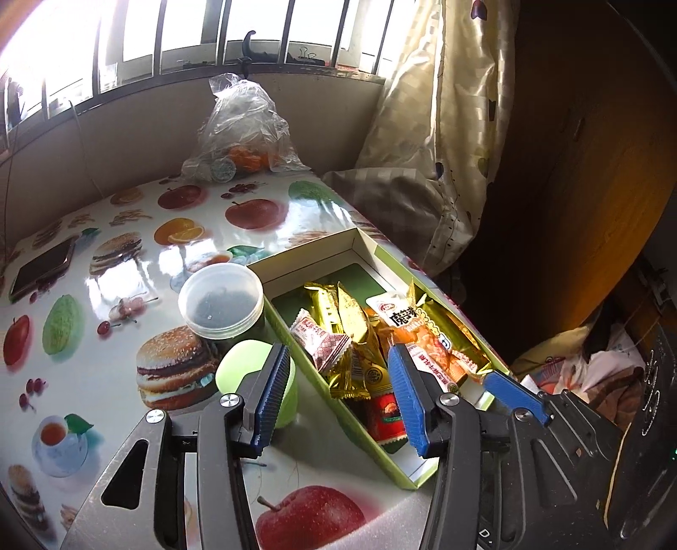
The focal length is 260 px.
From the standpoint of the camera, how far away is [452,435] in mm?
60

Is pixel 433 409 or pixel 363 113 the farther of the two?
pixel 363 113

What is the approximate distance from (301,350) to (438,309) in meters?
0.138

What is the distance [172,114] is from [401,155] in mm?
586

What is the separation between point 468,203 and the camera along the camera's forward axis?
1.864 feet

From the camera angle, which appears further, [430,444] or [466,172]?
[466,172]

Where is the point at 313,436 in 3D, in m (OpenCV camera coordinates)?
(-0.018, 0.121, 0.182)

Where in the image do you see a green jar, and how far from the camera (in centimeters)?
(236, 363), 15.1 centimeters

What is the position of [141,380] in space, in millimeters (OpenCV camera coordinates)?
(-178, 88, 177)

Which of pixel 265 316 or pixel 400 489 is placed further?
pixel 265 316

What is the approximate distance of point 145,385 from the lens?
0.175m

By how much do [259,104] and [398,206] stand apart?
39.7cm

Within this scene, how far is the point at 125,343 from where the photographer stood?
19.5 cm

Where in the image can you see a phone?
(42, 267)

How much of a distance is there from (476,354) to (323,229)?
0.254 metres

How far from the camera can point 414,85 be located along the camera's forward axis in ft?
1.713

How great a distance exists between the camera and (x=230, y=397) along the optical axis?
0.077 m

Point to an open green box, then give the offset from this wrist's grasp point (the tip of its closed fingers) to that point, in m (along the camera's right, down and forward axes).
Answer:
[313, 250], offset (-0.025, -0.073, 0.162)

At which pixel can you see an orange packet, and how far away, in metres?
(423, 339), 0.235 metres

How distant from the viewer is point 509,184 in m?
0.592

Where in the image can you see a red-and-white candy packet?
(322, 341)

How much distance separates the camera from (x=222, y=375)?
5.63 inches
